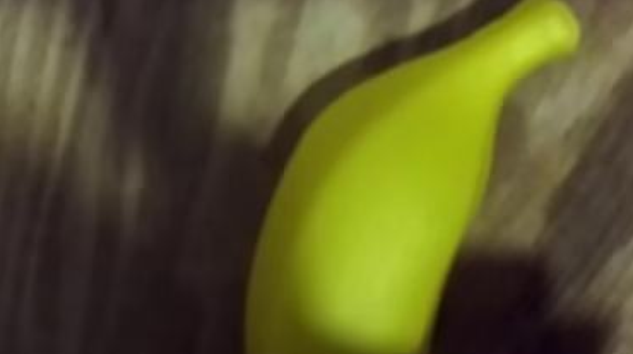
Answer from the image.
camera to the spot at <216, 94> distance pls
Measure in millimetres.
Answer:
127mm
camera to the spot at <117, 265> distance pls
Measure in millimetres.
Answer:
137mm
camera to the spot at <411, 318> distance pls
Measure in millimetres.
Answer:
107mm
camera to the spot at <226, 324> distance pls
Measure in millimetres.
Answer:
141mm
camera to the spot at <420, 117> distance pls
Measure in millimetres.
Answer:
104mm
camera to the spot at <211, 55> distance pls
Measure in millimetres.
Answer:
125mm
Distance of the spot at <79, 59> from the lens? Measure in millimetres.
Answer:
125mm
